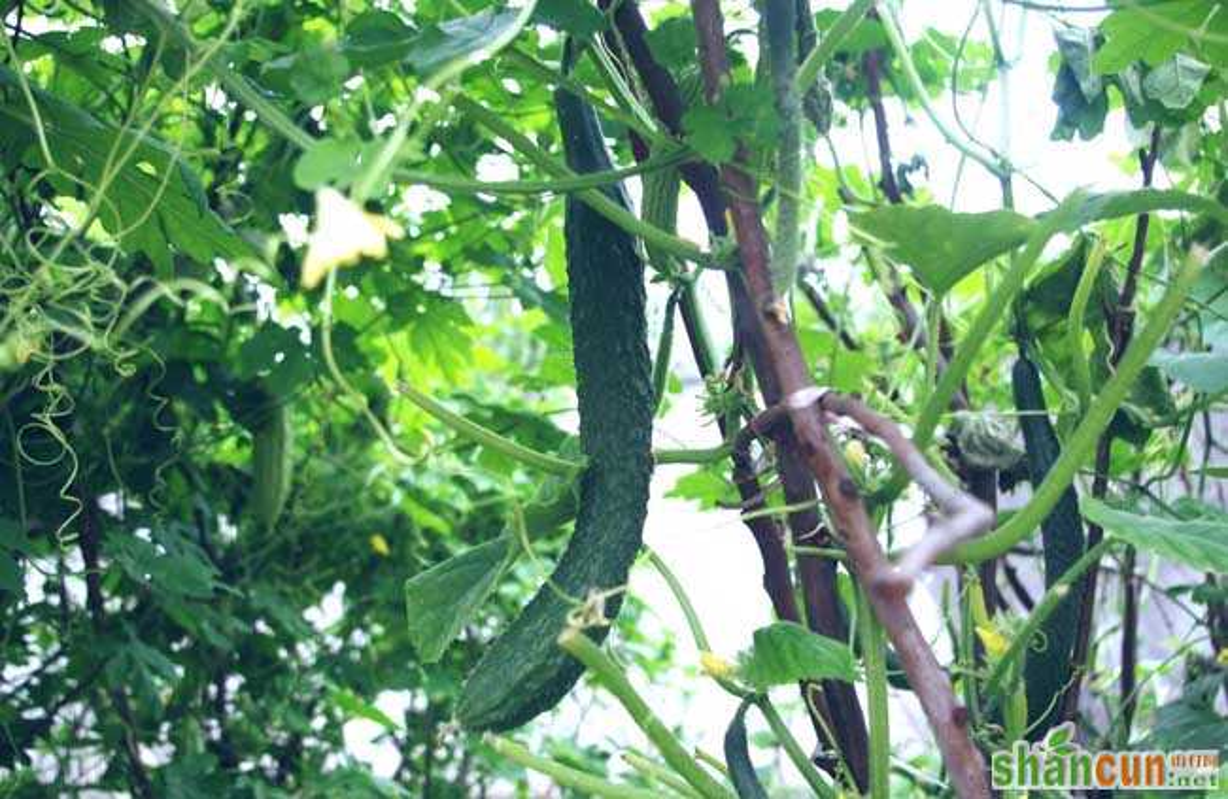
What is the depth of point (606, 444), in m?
0.724
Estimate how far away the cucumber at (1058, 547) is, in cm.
81.4
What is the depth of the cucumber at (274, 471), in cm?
134.0
